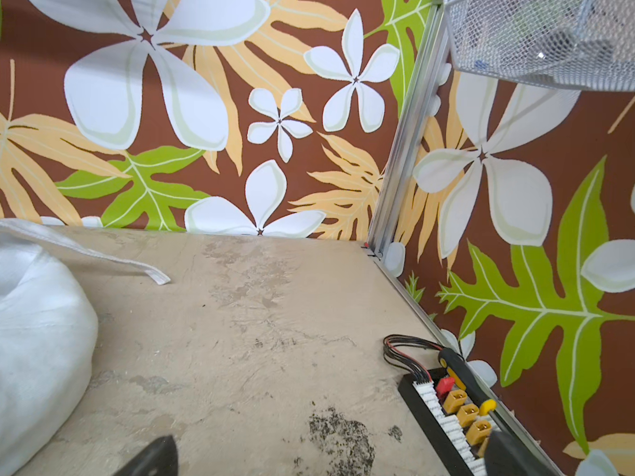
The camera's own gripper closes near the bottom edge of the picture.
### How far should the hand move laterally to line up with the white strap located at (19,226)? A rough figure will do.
Left by 24 centimetres

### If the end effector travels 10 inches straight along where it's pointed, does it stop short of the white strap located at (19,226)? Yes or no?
No

